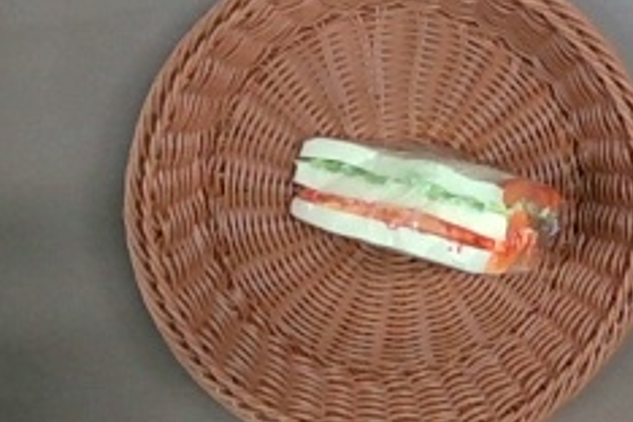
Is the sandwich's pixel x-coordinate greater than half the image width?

yes

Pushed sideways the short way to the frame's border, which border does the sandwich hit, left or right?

right

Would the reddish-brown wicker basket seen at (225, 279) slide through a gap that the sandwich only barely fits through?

no

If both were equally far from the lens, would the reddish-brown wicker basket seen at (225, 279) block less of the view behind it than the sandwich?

no

